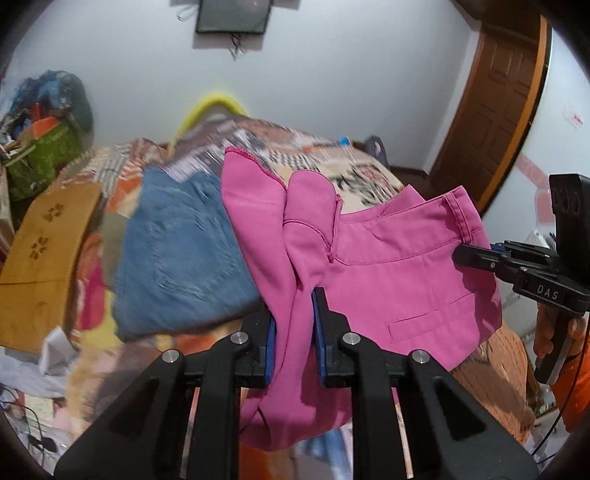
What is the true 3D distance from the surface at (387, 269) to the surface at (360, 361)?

0.107 meters

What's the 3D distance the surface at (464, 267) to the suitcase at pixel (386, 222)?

This photo doesn't show any suitcase.

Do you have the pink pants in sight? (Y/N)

Y

